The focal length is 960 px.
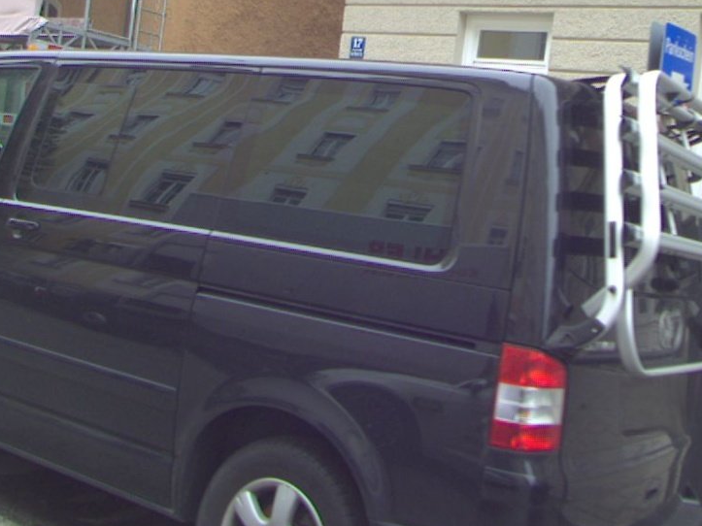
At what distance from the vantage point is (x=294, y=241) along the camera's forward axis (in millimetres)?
3115

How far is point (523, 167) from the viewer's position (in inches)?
110

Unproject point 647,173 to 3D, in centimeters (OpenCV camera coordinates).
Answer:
(83, -24, 265)

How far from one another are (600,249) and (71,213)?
2.09 metres

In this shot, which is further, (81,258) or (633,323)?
(81,258)

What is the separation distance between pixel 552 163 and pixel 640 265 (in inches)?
14.6

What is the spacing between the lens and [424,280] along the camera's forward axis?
9.36 feet

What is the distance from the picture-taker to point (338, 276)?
2963 millimetres

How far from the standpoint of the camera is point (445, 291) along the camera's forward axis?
280 centimetres

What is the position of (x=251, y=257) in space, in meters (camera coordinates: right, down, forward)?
(-0.32, -0.02, 3.17)

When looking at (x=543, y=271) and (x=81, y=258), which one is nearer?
(x=543, y=271)

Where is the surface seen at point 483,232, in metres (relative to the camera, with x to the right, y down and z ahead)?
(0.38, -0.09, 2.78)

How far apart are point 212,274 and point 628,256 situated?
1.41 metres

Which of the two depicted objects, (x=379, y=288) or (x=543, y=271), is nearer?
(x=543, y=271)

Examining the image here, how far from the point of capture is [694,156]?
320 centimetres

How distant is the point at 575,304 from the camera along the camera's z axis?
8.69 feet

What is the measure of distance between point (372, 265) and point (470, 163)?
0.45 m

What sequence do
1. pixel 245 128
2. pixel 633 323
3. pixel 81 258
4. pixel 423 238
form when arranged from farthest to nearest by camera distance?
1. pixel 81 258
2. pixel 245 128
3. pixel 423 238
4. pixel 633 323

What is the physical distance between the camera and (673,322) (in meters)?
3.26

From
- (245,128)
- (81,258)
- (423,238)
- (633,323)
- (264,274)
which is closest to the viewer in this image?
(633,323)

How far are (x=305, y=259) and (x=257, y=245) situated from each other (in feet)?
0.73

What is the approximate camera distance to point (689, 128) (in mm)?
3445

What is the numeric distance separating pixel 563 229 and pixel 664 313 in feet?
1.98
